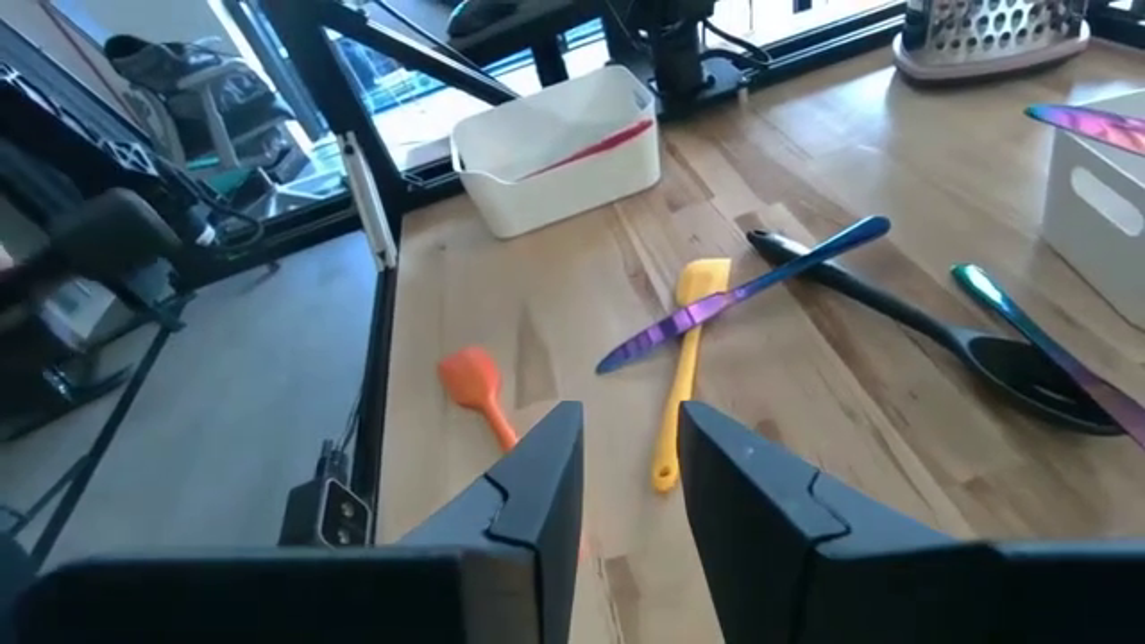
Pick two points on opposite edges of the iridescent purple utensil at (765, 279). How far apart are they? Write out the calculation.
Real size ≈ 22.6 cm
Endpoints: (600, 363), (886, 219)
Size in the image = sqrt((886 - 600)^2 + (363 - 219)^2) = 320 px
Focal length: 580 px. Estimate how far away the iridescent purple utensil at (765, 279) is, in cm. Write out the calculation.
Distance from the camera = focal length * real size / size in the image = 580 * 22.6 / 320 = 41.0 cm
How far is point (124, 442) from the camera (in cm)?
188.6
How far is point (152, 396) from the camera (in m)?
2.046
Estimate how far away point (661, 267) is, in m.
0.482
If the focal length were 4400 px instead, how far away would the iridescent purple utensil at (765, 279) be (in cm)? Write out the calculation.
Distance from the camera = focal length * real size / size in the image = 4400 * 22.6 / 320 = 310.8 cm
